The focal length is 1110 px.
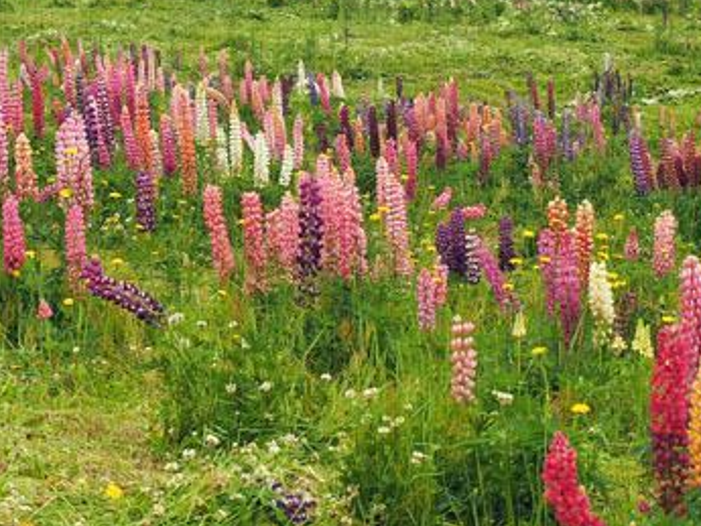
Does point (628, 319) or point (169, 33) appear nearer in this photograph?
point (628, 319)

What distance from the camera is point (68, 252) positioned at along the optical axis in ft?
21.3

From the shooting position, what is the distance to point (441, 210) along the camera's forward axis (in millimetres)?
9488

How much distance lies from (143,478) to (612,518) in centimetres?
196

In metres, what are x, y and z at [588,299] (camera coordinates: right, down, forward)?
(1.36, 0.21, 6.50)

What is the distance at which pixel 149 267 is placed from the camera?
24.5 ft

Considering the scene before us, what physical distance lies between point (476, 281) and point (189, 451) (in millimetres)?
2914

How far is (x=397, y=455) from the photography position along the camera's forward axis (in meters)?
4.64

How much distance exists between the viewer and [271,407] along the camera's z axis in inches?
209

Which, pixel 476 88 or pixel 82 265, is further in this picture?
pixel 476 88

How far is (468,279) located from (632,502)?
279cm

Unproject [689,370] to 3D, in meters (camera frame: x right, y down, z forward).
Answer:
(1.33, 0.42, 4.50)

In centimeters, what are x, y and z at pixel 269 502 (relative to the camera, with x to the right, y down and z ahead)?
(-33, 97, 449)

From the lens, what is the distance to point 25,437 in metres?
5.11

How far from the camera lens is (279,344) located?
5918 millimetres

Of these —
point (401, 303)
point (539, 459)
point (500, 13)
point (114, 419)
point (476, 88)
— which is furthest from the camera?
point (500, 13)

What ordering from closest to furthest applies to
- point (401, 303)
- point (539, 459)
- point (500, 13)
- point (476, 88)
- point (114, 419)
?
point (539, 459) → point (114, 419) → point (401, 303) → point (476, 88) → point (500, 13)

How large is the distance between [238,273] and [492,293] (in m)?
1.62

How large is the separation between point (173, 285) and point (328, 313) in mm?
1413

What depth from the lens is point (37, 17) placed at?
1894 centimetres

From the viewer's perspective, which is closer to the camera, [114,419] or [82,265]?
[114,419]

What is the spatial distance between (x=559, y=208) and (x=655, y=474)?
2.85 meters

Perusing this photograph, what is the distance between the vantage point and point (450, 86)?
1219 centimetres
